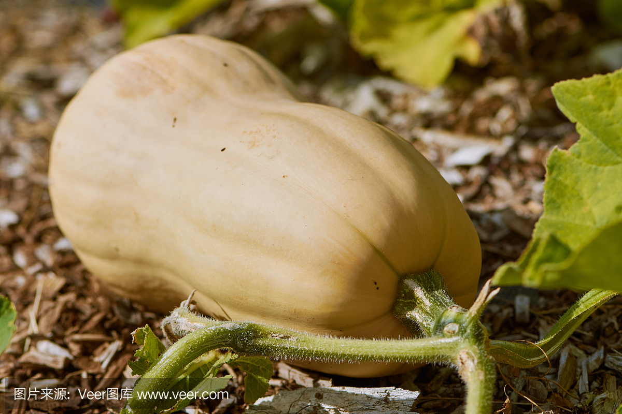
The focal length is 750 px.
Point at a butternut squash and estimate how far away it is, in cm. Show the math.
Pixel: (251, 196)
Edges: (58, 125), (475, 280)
Apparent size = sqrt((475 - 58)^2 + (280 - 125)^2) = 445 px
Actual size ≈ 20.0 cm
Distance = focal length * actual size / apparent size = 750 * 20.0 / 445 = 33.7 cm
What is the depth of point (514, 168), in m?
0.45
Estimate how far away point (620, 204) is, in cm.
28.9
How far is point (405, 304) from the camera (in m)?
0.32
